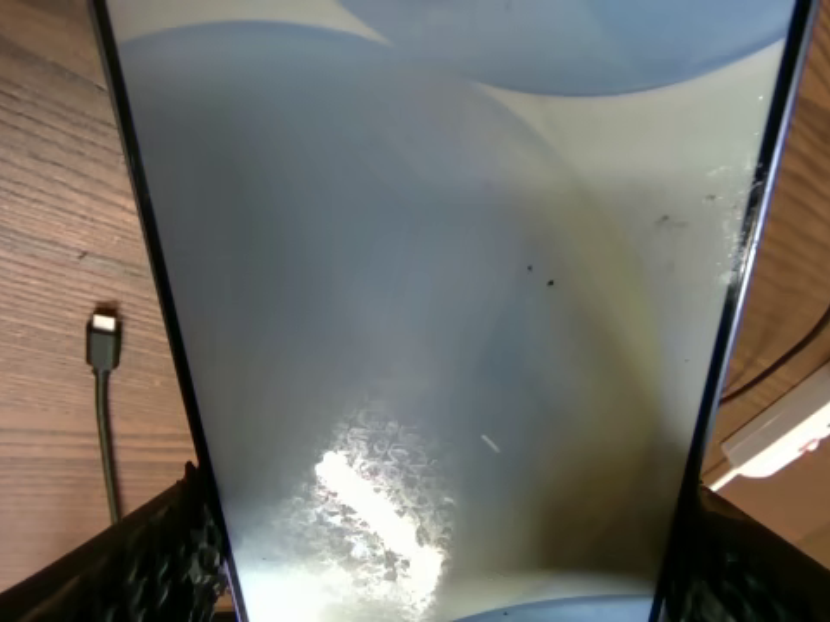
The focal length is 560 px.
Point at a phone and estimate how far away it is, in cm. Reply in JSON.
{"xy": [450, 180], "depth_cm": 6.6}
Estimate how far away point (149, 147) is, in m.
0.07
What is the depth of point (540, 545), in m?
0.09
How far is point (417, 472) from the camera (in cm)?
8.5
